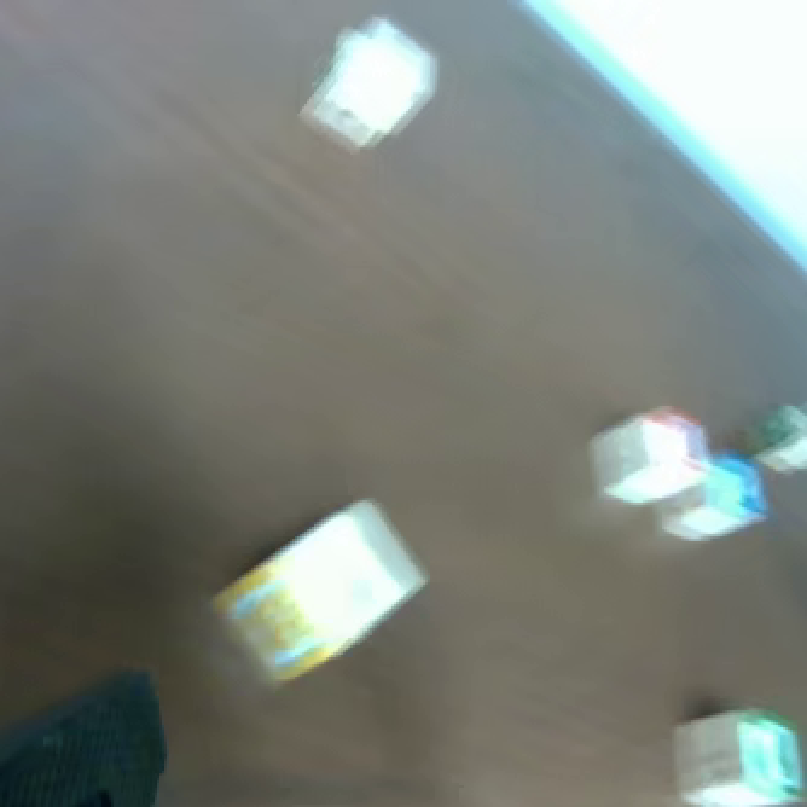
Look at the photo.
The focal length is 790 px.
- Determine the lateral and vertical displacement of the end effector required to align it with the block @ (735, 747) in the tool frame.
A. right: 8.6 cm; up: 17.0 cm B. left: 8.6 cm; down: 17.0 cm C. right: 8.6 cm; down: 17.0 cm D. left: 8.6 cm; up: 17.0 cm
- C
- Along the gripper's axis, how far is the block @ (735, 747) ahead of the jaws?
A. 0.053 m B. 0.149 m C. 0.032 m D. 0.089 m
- B
